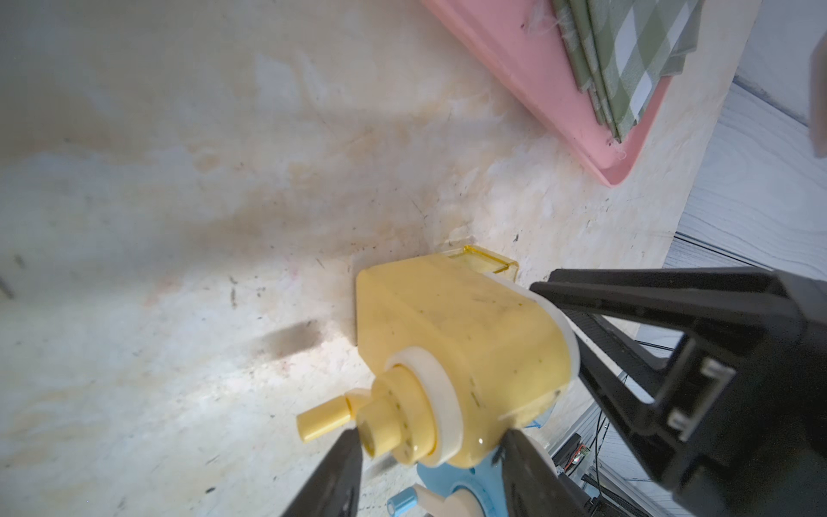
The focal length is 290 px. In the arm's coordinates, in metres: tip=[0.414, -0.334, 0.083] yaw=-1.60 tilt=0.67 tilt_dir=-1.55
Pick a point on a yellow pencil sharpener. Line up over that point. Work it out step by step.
Yellow pencil sharpener: at (461, 353)
Spot straight below the gripper: (418, 430)
Gap right in the picture ≈ 0.013 m
Gap up in the picture ≈ 0.025 m
Picture right, in the arm's axes = (cos(yaw), sin(yaw)) = (cos(-1.60), sin(-1.60)) = (-0.029, -1.000)
Picture up, in the arm's axes = (-sin(yaw), cos(yaw)) = (1.000, -0.029)
Move = gap right * picture right + gap up * picture up = 0.013 * (-0.029, -1.000) + 0.025 * (1.000, -0.029) = (0.025, -0.014) m
Target = tip + move = (0.414, -0.334) + (0.025, -0.014) = (0.439, -0.348) m
Length of the move = sqrt(0.025^2 + (-0.014)^2) = 0.029 m
Lined up already (within 0.02 m)? 0.029 >= 0.02, so no
